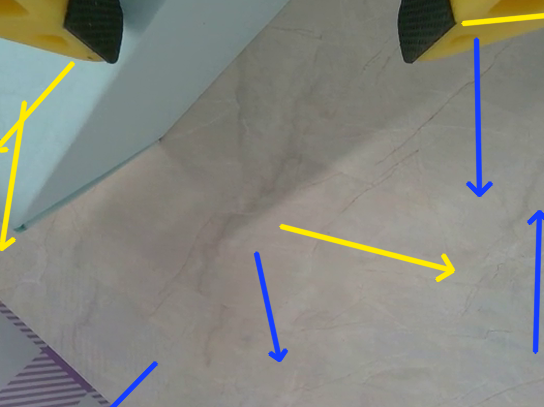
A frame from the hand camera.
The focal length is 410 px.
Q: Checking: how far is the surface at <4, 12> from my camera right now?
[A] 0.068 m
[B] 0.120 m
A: A
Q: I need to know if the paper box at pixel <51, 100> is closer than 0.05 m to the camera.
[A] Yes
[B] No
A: B
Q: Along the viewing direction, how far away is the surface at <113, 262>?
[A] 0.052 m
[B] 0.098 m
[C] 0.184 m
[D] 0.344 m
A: D
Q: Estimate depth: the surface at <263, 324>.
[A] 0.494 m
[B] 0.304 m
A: B
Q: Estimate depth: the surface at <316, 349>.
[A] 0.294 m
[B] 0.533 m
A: A
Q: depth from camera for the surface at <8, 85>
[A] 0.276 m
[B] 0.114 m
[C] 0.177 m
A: B
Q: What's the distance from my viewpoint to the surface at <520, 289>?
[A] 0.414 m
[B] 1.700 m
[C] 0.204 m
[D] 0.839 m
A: C
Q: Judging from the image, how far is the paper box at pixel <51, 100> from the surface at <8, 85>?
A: 0.012 m
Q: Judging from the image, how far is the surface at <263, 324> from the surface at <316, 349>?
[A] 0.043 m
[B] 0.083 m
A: A
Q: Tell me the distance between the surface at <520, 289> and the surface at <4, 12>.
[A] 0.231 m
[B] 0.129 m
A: A
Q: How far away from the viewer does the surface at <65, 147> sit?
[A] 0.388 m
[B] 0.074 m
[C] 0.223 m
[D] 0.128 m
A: D
